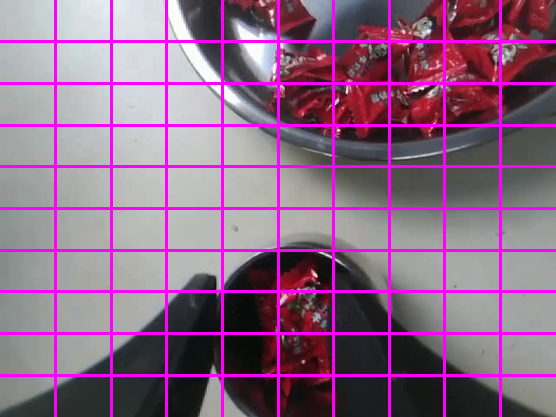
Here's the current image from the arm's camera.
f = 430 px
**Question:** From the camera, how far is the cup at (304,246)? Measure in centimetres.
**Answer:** 15.9

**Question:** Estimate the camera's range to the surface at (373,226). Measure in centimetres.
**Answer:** 22.8

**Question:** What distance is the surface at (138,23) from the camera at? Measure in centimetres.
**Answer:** 27.0

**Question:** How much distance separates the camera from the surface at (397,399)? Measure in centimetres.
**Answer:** 6.4

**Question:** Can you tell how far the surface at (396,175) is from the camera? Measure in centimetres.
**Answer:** 22.8

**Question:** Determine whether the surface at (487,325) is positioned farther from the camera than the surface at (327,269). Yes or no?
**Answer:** Yes

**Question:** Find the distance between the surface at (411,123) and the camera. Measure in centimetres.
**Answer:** 21.0

